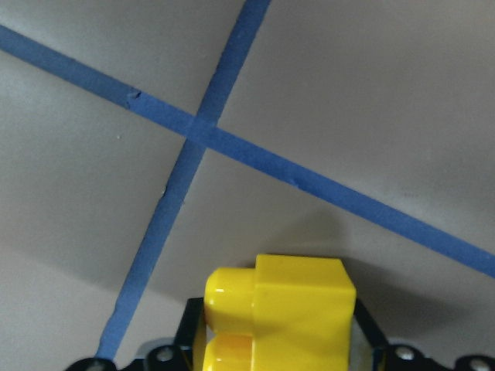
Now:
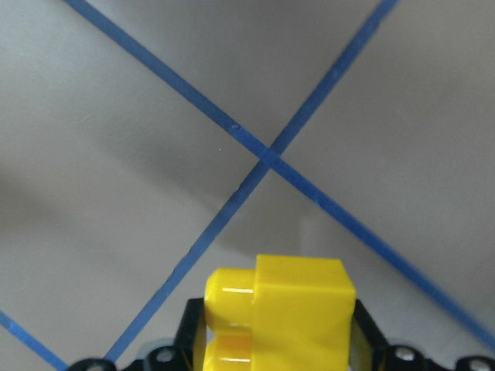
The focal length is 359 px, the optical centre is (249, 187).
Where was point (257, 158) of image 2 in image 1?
[182, 137]
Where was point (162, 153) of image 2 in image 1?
[29, 166]
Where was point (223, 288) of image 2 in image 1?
moved
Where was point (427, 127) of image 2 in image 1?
[436, 19]
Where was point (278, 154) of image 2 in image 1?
[213, 121]
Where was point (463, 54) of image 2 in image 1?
out of view
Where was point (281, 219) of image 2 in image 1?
[244, 223]
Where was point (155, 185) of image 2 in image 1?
[34, 219]
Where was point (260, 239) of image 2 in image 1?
[220, 263]
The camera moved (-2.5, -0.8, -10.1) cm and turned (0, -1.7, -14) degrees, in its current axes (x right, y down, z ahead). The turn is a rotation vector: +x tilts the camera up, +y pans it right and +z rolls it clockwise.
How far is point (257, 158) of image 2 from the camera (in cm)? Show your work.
In image 1: (182, 137)
Lens distortion: small
Corrected for the turn = (182, 137) rotated by (0, 1.7, 14) degrees = (207, 124)
Parallax in x = 207 - 257 = -50 px
Pixels from centre = 207 - 249 = -42 px
Depth = (focal length * move right - pixels from centre * move ahead) / parallax = (359 * (-2.5) - (-42) * (-10.1)) / (-50) = (-897.5 - 424.2) / (-50) = -1321.7 / (-50) = 26.4 cm
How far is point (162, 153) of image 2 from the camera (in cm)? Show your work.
In image 1: (29, 166)
Lens distortion: small
Corrected for the turn = (29, 166) rotated by (0, 1.7, 14) degrees = (55, 116)
Parallax in x = 55 - 162 = -107 px
Pixels from centre = 55 - 249 = -194 px
Depth = (focal length * move right - pixels from centre * move ahead) / parallax = (359 * (-2.5) - (-194) * (-10.1)) / (-107) = (-897.5 - 1959.4) / (-107) = -2856.9 / (-107) = 26.7 cm
